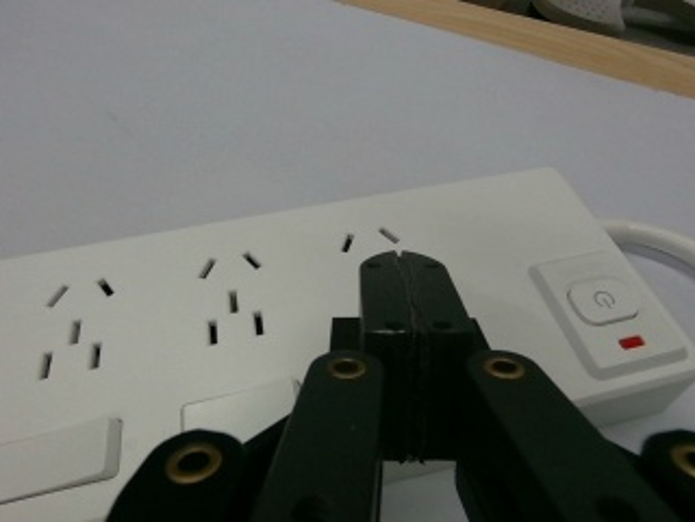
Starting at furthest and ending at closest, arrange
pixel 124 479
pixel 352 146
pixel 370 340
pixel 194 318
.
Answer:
pixel 352 146
pixel 194 318
pixel 124 479
pixel 370 340

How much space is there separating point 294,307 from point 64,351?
0.06 m

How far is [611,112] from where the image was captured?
234 mm

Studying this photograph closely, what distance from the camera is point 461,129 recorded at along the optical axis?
0.747ft

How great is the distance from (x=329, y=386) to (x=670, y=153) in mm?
220

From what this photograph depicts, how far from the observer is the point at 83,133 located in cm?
23.3

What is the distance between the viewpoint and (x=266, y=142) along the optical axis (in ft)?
0.74

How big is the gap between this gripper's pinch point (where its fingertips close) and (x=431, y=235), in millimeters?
44

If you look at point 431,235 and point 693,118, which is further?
point 693,118

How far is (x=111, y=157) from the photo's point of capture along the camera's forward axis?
0.722 ft

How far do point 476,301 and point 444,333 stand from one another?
0.203 feet

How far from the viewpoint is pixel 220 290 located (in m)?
0.14

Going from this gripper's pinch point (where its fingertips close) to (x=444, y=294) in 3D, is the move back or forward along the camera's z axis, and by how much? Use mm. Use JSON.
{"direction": "back", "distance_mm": 25}

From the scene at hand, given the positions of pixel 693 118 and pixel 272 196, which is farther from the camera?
pixel 693 118

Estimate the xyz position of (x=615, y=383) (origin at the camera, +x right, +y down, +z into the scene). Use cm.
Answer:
(6.8, 3.1, 11.8)

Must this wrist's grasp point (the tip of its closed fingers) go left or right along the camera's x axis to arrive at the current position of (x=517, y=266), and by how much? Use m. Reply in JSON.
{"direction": "right", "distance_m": 0.040}

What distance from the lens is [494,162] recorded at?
8.32 inches

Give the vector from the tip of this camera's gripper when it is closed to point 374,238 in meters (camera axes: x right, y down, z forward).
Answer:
(-0.003, -0.014, 0.039)

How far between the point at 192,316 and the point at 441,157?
5.27 inches

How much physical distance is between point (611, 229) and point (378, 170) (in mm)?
96

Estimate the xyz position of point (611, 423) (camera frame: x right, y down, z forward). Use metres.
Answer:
(0.073, 0.045, 0.128)

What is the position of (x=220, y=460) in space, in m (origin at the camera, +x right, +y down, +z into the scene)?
(-0.015, 0.024, 0.058)

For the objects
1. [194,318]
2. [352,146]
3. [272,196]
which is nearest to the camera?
[194,318]

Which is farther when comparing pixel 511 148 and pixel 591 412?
pixel 511 148

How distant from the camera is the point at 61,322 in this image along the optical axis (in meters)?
0.13

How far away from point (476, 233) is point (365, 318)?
82 mm

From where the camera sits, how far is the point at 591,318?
12.7cm
